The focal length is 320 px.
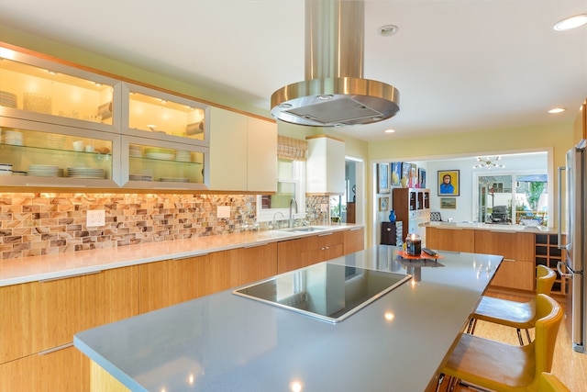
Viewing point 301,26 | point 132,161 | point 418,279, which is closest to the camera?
point 418,279

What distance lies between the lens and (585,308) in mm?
2604

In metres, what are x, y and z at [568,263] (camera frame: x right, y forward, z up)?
(2.52, 2.94, -0.61)

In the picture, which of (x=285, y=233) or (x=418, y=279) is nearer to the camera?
(x=418, y=279)

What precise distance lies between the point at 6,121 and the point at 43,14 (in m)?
0.70

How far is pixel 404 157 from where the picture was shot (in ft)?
19.1

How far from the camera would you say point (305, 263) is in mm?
3711

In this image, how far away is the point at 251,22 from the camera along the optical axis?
2045mm

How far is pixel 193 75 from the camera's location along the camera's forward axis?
296 centimetres

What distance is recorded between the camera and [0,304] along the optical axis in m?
1.62

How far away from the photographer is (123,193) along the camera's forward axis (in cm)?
249

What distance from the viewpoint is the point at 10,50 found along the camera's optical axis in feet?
6.13

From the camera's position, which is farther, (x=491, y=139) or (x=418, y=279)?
(x=491, y=139)

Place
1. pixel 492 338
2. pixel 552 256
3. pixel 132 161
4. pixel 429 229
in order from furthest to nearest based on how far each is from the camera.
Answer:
pixel 429 229 → pixel 552 256 → pixel 492 338 → pixel 132 161

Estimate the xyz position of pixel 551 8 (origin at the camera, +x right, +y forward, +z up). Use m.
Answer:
(1.51, 1.87, 1.09)

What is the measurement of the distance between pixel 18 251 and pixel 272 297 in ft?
6.21

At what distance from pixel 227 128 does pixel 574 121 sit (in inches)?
181

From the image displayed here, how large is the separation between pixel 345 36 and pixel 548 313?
1591mm

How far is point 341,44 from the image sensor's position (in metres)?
1.63

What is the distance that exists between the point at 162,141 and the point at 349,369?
2.38 metres

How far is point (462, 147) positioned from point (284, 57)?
396 centimetres

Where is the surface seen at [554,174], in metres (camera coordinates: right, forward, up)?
(3.64, 4.46, 0.29)

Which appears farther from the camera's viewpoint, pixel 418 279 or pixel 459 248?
pixel 459 248
